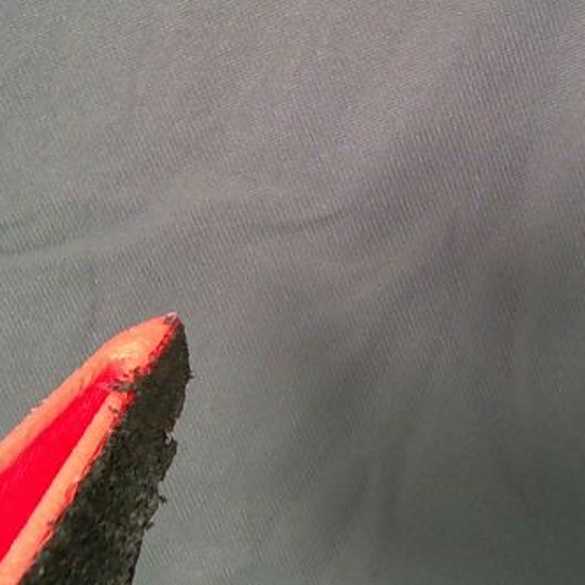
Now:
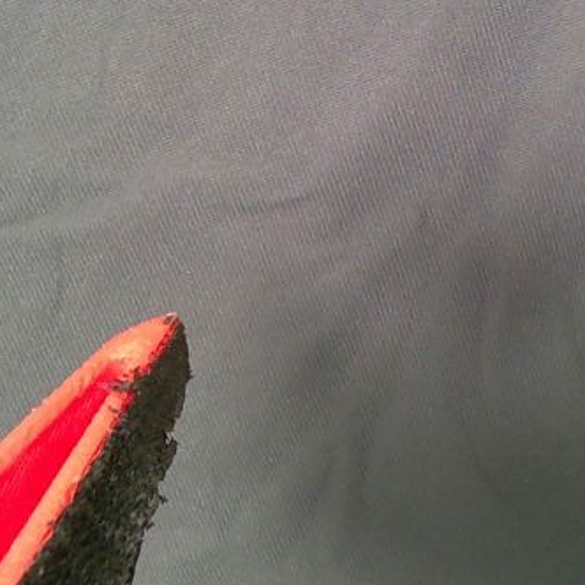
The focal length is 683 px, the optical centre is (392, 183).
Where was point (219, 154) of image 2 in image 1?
[247, 174]
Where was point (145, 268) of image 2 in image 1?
[176, 289]
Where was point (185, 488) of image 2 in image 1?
[219, 506]
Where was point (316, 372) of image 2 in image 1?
[347, 389]
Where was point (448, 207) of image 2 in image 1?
[476, 222]
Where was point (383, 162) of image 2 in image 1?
[410, 180]
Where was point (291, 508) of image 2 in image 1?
[324, 525]
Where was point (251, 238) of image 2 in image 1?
[280, 257]
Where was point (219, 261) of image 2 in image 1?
[249, 281]
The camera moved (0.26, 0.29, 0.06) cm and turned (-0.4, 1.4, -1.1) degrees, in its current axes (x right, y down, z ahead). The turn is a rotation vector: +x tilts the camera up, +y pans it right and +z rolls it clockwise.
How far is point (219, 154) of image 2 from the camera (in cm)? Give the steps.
Same point in image 1: (247, 174)
Lens distortion: small
With the camera's turn undone = (247, 174) rotated by (0.4, -1.4, 1.1) degrees = (230, 166)
Shift in y = 166 − 154 = 12 px
Pixels from centre = 166 − 183 = -17 px
Depth = (focal length × move down − pixels from centre × move ahead) ÷ shift = (683 × 0.29 − (-17) × 0.06) ÷ 12 = (198.07 − (-1.02)) ÷ 12 = 199.09 ÷ 12 = 16.6 cm
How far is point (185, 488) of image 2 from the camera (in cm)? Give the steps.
Same point in image 1: (219, 506)
Lens distortion: small
With the camera's turn undone = (219, 506) rotated by (0.4, -1.4, 1.1) degrees = (196, 499)
Shift in x = 196 − 185 = 11 px
Pixels from centre = 196 − 392 = -196 px
Depth = (focal length × move right − pixels from centre × move ahead) ÷ shift = (683 × 0.26 − (-196) × 0.06) ÷ 11 = (177.58 − (-11.76)) ÷ 11 = 189.34 ÷ 11 = 17.2 cm
